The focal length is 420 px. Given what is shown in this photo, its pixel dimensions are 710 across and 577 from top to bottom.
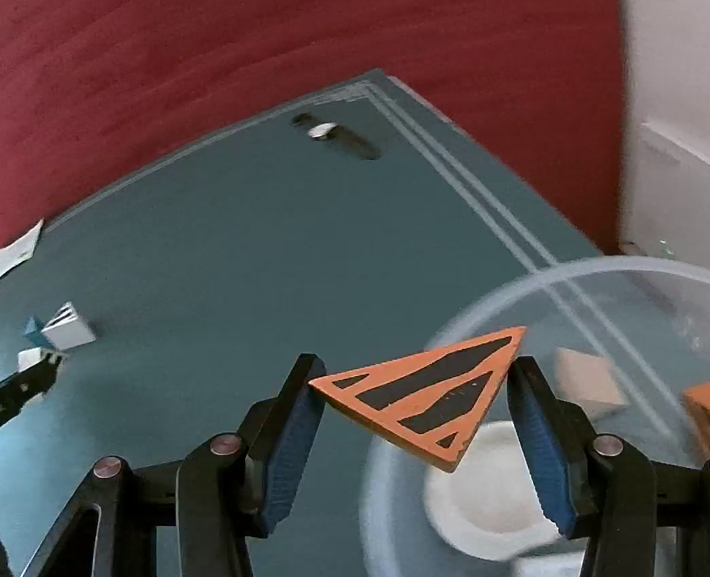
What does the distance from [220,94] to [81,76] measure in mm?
235

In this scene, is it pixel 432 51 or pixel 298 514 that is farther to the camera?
pixel 432 51

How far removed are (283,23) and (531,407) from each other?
1.966 feet

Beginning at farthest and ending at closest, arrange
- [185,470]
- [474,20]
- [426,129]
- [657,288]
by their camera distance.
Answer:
[474,20]
[426,129]
[657,288]
[185,470]

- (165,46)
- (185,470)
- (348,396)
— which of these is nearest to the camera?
(185,470)

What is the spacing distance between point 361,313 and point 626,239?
37.76 inches

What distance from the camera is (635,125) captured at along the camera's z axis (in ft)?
2.326

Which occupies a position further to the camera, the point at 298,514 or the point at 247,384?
the point at 247,384

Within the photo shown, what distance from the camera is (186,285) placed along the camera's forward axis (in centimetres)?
33.6

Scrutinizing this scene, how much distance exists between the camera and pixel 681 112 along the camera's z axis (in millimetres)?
563

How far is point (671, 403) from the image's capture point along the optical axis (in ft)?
0.518

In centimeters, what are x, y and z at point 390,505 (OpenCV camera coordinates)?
(1.1, 8.4, 14.6)

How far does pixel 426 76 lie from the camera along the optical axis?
0.599 meters

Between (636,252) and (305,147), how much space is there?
2.905 ft

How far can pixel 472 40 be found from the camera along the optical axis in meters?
0.571

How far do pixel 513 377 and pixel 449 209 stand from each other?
220 mm

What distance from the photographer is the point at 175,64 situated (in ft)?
1.667

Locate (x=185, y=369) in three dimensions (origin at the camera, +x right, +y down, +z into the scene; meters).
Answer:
(-0.118, 0.057, 0.269)

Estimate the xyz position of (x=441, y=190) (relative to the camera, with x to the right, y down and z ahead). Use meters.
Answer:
(0.069, -0.079, 0.326)

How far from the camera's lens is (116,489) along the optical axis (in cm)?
6.5

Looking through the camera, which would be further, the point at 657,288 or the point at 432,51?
the point at 432,51

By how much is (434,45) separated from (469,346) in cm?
61.1

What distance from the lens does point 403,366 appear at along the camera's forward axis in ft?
0.352
